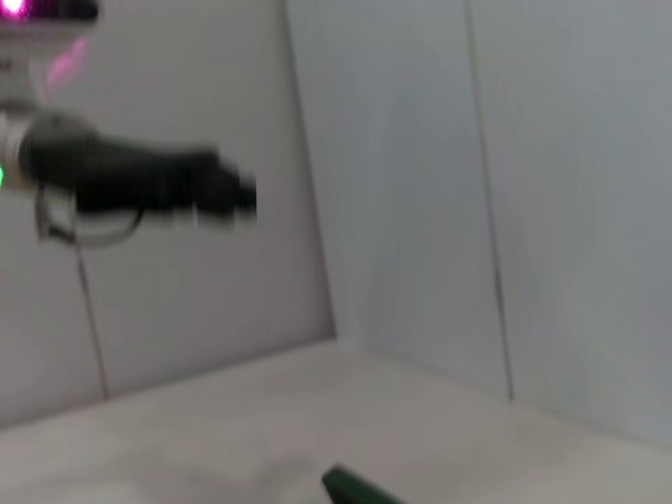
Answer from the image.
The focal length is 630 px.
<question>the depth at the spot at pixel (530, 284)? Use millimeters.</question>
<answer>648 mm</answer>
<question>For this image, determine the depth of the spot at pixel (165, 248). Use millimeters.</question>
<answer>937 mm</answer>
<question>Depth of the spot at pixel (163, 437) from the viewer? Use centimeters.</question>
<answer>74.5 cm</answer>
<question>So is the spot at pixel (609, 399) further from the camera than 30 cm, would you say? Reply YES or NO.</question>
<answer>YES</answer>
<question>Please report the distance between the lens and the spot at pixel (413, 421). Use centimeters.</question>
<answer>69.2 cm</answer>
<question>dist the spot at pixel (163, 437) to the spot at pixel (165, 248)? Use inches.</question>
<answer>11.7 in</answer>
